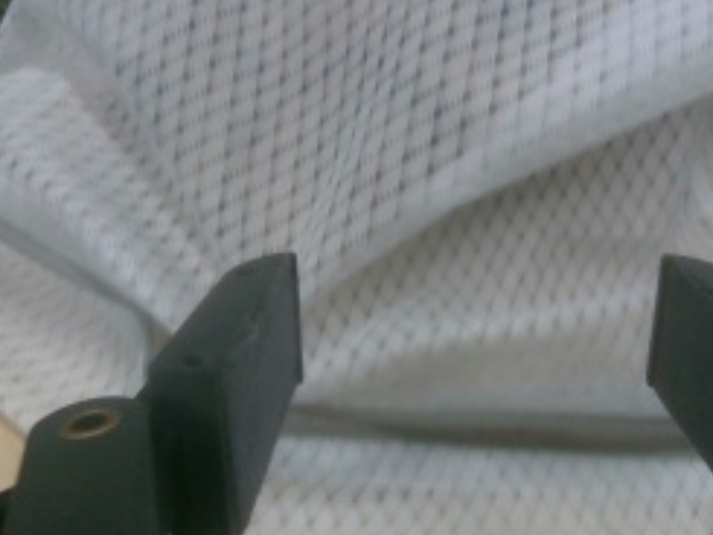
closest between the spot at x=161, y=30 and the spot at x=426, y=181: the spot at x=426, y=181
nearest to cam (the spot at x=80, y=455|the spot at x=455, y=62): the spot at x=80, y=455
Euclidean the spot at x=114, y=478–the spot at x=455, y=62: 12 cm
